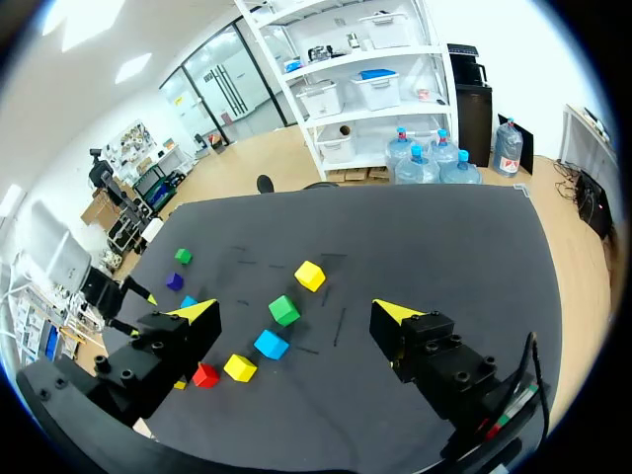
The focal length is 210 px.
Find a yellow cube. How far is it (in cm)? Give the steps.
Pixel: (310, 276)
Opposite edges: (299, 267), (321, 284)
Apparent size = √((321 − 299)² + (284 − 267)²) = 28 px
True size ≈ 4.2 cm
Distance from the camera = focal length × true size ÷ apparent size = 210 × 4.2 ÷ 28 = 31.5 cm
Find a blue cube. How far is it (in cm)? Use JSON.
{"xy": [271, 345], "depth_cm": 24.4}
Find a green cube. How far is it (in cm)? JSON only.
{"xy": [283, 311], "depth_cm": 27.5}
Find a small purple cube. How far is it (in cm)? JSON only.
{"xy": [174, 281], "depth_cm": 42.0}
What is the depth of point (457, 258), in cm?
24.8
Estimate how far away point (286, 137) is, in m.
3.019
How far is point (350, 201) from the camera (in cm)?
41.9
